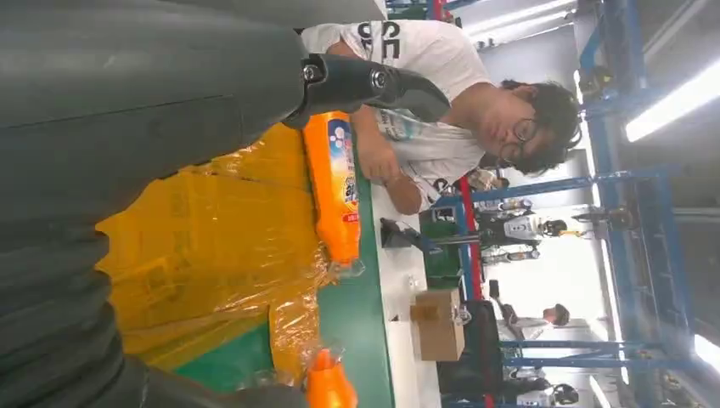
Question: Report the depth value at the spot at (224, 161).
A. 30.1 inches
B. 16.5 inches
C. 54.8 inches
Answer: B.

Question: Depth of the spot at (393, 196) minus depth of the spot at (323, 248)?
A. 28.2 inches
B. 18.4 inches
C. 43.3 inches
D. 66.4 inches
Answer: B.

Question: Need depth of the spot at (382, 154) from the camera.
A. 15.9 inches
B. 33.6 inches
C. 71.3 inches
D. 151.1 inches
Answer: B.

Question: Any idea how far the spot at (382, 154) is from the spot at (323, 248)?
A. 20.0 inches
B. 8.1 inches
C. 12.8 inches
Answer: C.

